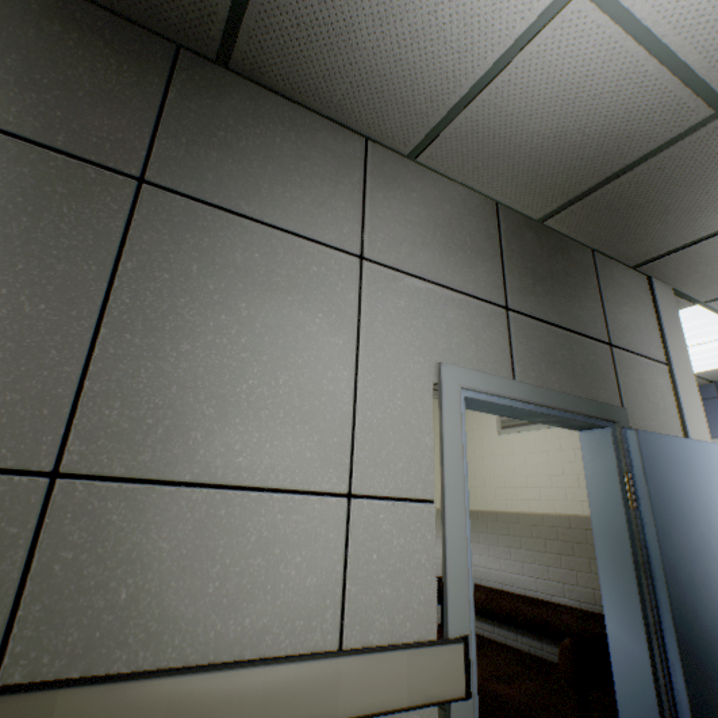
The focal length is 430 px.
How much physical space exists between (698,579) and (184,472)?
262cm

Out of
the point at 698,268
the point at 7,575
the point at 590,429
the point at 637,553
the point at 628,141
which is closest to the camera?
the point at 7,575

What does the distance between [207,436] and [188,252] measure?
652 mm

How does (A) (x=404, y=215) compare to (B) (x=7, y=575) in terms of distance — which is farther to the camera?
(A) (x=404, y=215)

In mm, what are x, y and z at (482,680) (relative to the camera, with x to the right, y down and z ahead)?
(803, 2103, 3027)

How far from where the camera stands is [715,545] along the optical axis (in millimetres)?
2496

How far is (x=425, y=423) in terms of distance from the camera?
1.87 meters

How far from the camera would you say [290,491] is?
1.50 metres

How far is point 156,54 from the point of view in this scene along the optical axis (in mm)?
1638

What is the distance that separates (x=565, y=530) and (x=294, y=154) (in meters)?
3.45

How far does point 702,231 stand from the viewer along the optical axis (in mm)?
2736

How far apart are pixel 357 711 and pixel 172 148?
6.59ft

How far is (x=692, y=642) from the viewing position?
222cm

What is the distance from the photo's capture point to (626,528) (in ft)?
7.77

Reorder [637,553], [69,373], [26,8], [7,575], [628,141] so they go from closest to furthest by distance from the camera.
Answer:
1. [7,575]
2. [69,373]
3. [26,8]
4. [628,141]
5. [637,553]

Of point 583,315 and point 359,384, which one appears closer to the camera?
point 359,384

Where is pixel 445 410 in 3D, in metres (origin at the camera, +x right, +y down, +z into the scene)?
(0.37, 0.21, 1.90)

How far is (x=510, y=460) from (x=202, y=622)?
136 inches

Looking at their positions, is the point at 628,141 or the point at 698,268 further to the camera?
the point at 698,268

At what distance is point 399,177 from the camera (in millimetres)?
2183

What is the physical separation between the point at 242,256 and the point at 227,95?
0.76m

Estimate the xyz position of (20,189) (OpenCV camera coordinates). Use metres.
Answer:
(-1.05, -0.53, 1.29)

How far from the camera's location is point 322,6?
1.52 m
